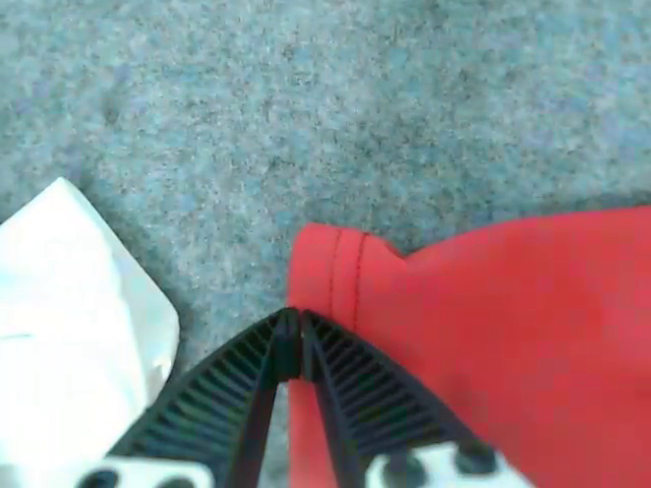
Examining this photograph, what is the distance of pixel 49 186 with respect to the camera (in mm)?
141

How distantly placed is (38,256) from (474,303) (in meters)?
0.13

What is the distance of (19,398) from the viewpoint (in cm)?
12.8

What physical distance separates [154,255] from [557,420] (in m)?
0.13

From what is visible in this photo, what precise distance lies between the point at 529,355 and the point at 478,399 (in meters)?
0.02

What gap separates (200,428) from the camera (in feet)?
0.28

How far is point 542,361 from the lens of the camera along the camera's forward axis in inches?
5.29

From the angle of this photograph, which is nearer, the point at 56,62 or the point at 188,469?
the point at 188,469

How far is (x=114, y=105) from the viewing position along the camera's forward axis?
0.462 ft

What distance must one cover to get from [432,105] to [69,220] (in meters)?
0.11

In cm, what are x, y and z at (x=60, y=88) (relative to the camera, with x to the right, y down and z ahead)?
(-8.0, -4.8, 14.0)

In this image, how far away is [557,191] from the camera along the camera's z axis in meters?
0.15

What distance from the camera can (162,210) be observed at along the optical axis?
143 millimetres

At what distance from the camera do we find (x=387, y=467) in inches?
2.89

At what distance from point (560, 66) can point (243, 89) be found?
10.1 cm

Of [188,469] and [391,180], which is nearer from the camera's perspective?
[188,469]

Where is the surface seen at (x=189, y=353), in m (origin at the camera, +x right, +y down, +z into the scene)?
(-0.042, 0.034, 0.144)

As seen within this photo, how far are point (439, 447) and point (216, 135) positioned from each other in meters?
0.11

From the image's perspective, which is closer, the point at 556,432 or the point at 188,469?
the point at 188,469

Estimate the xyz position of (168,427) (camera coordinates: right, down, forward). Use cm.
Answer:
(-2.9, 3.4, 8.5)

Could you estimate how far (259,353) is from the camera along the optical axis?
0.366 ft
